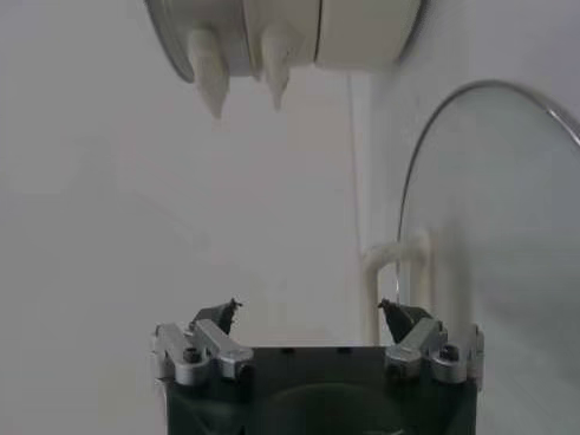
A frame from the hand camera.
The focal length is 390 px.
- Measure how much further back the point at x=78, y=23 is relative to the point at x=245, y=36. (Unit: cm) No need to be exact. Just the number.
= 31
- depth from camera for the lid near x=525, y=260
(Unit: cm) No need to be exact. Just the number.
= 21
- Which is the more faraway one, the point at x=112, y=342 or the point at x=507, y=298?
= point at x=112, y=342
- camera to the point at x=534, y=261 distance pls
(Unit: cm) No need to be exact. Just the number.
= 20
- How far into the scene is the point at x=548, y=79, counting from the camera (cm)? No need to be exact. Just the number.
= 19
- So how far away from us is the point at x=545, y=391 in this picture (cm)? No need to be exact. Just the number.
= 20
- Estimate the real-world distance between the point at x=534, y=261 and the lid near x=525, y=260. (Unit: cm) No need to be exact. Just the number.
= 1
